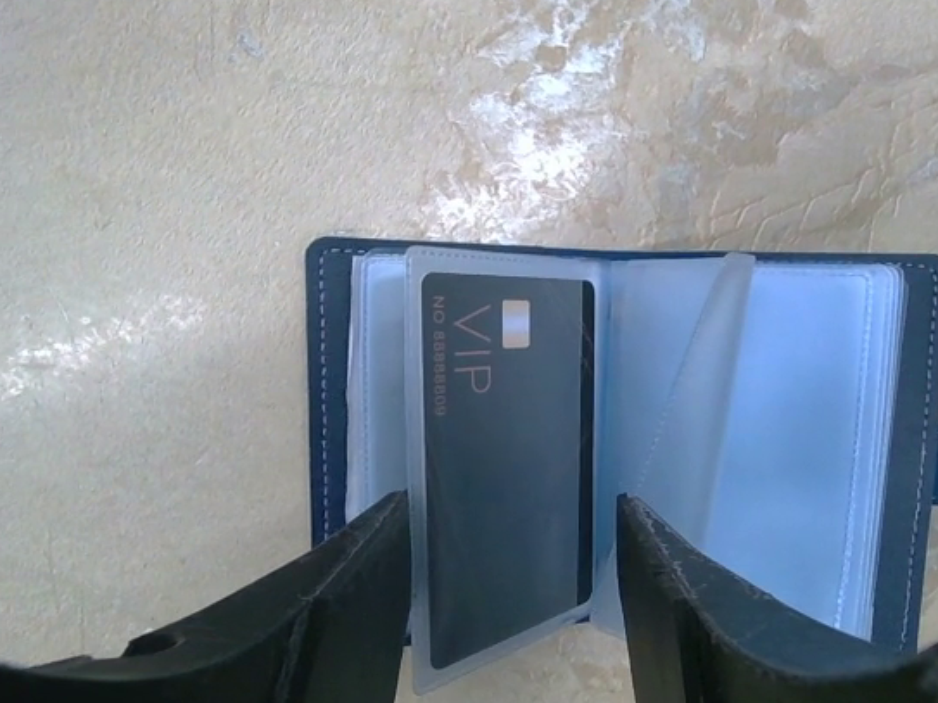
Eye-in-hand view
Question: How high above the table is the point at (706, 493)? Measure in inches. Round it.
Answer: About 1 inch.

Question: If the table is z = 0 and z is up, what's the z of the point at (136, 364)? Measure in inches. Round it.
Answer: About 0 inches.

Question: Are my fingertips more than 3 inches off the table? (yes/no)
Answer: No.

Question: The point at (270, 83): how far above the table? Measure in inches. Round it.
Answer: About 0 inches.

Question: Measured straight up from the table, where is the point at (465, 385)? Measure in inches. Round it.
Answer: About 1 inch.

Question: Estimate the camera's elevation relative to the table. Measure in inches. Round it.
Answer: About 7 inches.

